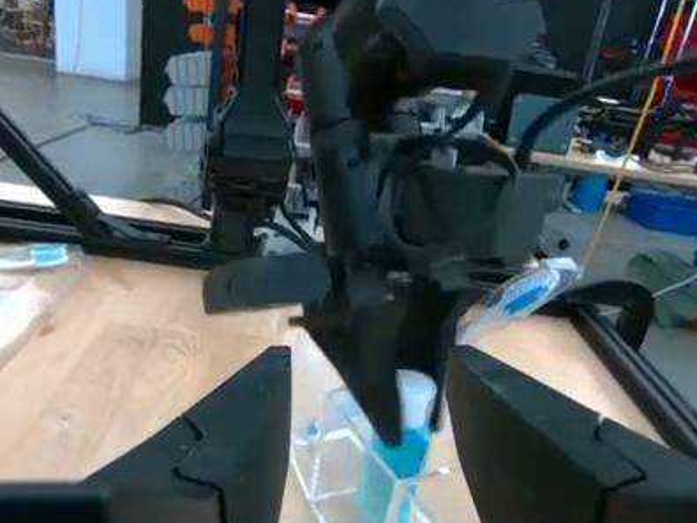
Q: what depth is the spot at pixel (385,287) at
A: 10.3 in.
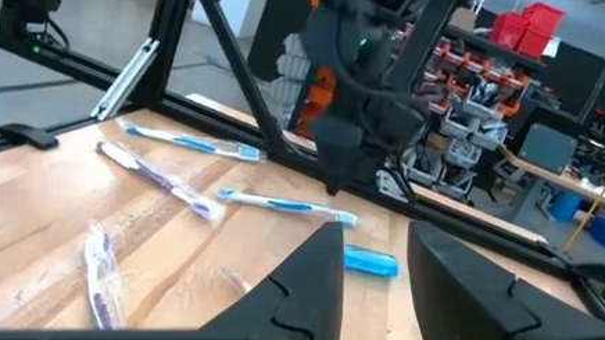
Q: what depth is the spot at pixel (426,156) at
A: 91.2 in.
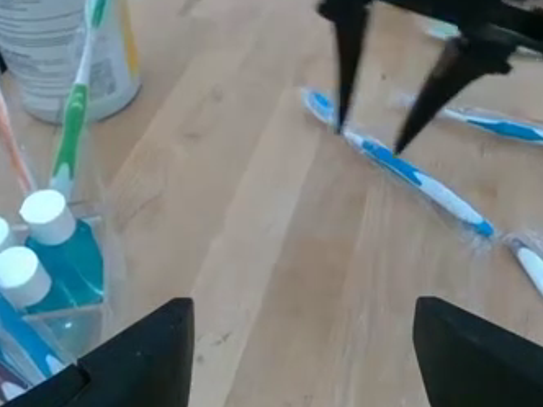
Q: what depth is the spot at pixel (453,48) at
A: 10.7 in.
